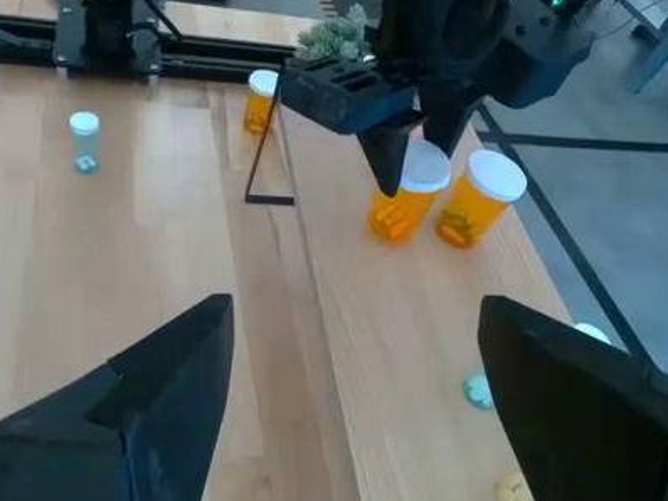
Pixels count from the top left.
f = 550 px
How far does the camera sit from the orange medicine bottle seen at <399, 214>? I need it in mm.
392 millimeters
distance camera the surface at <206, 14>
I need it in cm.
81 centimeters
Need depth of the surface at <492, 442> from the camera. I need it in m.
0.33 meters
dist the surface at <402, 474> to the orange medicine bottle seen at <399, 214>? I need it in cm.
17 centimeters
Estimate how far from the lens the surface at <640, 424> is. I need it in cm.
7 centimeters
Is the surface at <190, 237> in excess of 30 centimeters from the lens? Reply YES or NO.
YES
